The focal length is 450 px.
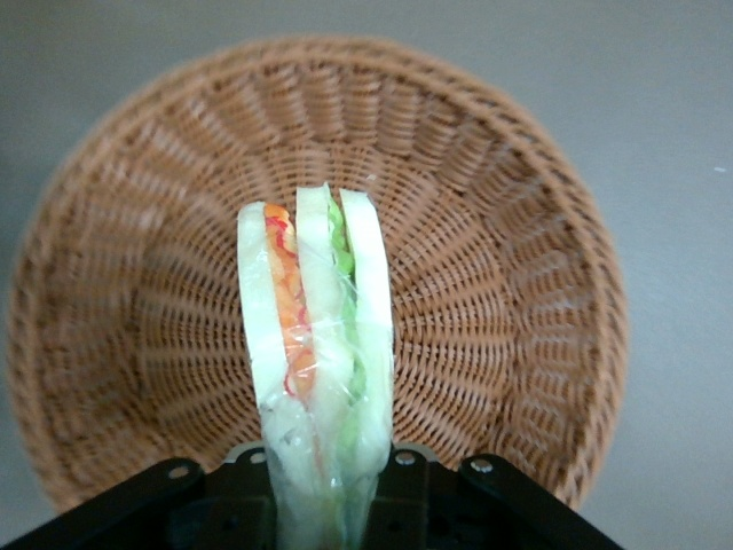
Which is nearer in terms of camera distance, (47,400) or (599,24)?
(47,400)

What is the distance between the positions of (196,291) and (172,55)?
0.444 ft

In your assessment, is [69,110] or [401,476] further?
[69,110]

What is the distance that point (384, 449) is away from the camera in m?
0.11

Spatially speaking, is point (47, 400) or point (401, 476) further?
point (47, 400)

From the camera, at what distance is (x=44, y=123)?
250 millimetres

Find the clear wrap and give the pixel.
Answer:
[315, 367]

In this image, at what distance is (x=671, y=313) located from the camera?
0.892 feet

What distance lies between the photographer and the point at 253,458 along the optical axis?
0.386 ft

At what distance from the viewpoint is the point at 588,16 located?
259 mm

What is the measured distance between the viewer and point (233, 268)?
9.58 inches

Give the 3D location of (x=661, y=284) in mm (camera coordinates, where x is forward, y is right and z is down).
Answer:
(270, 179, 2)

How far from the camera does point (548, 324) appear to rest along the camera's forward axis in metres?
0.23

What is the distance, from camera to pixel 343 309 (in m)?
0.12

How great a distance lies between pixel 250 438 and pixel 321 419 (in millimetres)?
161

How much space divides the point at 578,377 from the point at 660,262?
0.11m

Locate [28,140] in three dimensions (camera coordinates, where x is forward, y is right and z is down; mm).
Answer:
(250, -194, -80)

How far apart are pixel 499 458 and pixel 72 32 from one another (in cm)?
30.4
